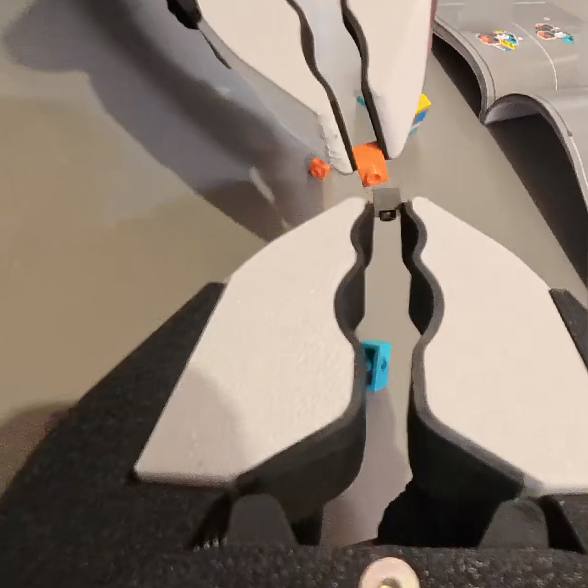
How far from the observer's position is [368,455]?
0.595ft

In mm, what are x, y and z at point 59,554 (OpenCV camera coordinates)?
(-24, 28, 65)

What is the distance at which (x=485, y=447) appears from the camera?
0.220 ft

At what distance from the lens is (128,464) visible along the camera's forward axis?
0.239 feet

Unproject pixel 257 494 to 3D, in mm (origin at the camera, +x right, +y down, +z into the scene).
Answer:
(-3, 25, 70)

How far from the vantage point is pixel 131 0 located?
0.256 meters

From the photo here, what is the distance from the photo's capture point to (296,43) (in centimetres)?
13.0

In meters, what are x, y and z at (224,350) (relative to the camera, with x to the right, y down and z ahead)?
(-0.010, 0.008, 0.087)

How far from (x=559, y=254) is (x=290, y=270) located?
19.2cm

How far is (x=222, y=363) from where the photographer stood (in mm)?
84

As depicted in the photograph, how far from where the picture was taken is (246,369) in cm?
8.3

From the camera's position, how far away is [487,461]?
2.58 inches

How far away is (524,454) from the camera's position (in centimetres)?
6.5
